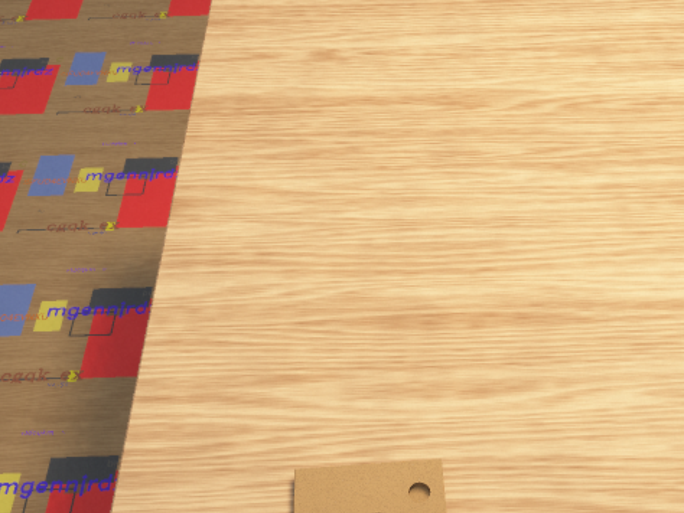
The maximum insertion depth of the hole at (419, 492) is 0.7 centimeters.
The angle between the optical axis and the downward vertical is 40 deg.
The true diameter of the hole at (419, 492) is 1.6 centimeters.
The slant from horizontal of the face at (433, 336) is 0 deg.
